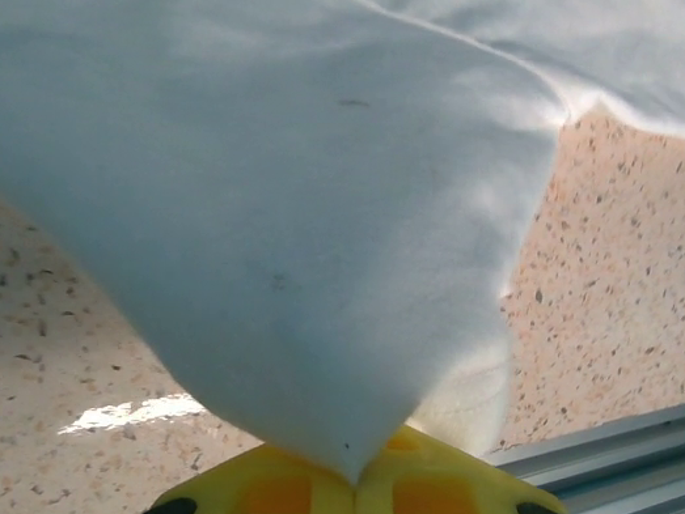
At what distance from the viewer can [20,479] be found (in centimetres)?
14.5

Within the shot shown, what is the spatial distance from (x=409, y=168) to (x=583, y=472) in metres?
0.161

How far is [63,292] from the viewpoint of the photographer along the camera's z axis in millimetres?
143

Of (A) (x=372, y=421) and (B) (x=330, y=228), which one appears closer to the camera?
(A) (x=372, y=421)

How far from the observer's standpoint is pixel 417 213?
17.3 cm

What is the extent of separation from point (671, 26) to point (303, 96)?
0.545 feet

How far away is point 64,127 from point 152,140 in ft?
0.073

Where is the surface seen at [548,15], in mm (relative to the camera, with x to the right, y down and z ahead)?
(77, -90, 188)

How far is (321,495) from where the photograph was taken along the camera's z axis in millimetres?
66

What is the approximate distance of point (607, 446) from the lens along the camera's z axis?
22.8 cm

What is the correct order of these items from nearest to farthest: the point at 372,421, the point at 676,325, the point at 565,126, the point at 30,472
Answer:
the point at 372,421 → the point at 30,472 → the point at 565,126 → the point at 676,325

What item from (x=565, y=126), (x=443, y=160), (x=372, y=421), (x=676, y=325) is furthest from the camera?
(x=676, y=325)

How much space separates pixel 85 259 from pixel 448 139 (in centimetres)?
12.1

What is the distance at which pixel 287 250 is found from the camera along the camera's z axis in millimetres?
159

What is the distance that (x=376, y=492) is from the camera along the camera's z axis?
66 mm

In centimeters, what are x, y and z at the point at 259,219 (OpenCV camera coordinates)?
(-2.5, -1.2, 15.6)

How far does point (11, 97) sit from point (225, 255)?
69mm

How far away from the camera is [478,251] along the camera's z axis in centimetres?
18.7

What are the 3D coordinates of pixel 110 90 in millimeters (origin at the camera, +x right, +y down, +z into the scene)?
(-64, -46, 140)

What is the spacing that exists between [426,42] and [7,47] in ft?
0.402

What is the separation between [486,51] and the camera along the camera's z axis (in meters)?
0.179

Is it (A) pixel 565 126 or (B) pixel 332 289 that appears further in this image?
(A) pixel 565 126

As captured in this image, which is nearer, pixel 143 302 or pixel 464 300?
pixel 143 302
